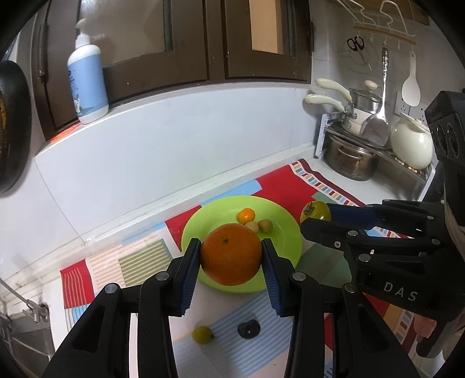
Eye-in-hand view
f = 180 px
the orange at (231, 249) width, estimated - 4 centimeters.
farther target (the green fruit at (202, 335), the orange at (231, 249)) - The green fruit.
